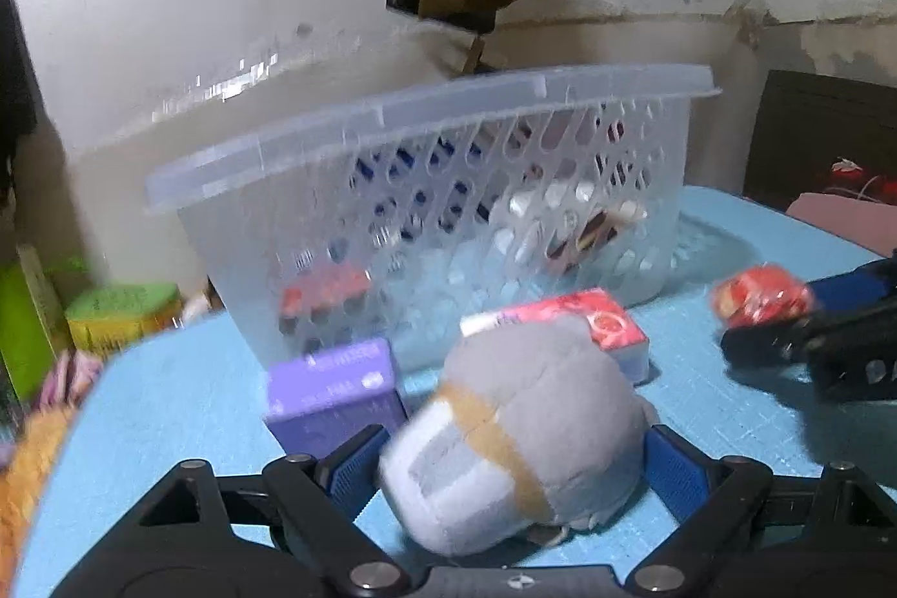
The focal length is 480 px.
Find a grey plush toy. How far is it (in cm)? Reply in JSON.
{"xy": [516, 440], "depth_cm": 11.9}
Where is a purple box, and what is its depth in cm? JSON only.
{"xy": [335, 395], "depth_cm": 16.1}
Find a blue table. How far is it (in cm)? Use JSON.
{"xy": [161, 413], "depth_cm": 22.7}
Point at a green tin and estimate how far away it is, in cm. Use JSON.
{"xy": [119, 314], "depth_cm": 72.8}
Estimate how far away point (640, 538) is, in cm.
13.8
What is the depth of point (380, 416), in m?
0.167
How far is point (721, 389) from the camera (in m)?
0.195
